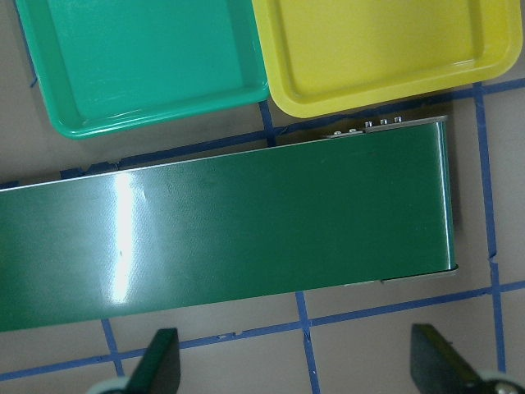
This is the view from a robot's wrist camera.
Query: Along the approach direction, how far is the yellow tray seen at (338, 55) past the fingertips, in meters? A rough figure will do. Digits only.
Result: 0.28
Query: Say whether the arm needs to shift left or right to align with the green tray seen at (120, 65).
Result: left
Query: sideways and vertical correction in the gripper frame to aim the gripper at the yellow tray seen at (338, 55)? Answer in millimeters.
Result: right by 69, then up by 183
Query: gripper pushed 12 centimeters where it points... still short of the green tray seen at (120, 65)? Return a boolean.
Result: True
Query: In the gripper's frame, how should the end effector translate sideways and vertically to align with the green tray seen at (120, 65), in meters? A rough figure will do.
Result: left by 0.17, then up by 0.17
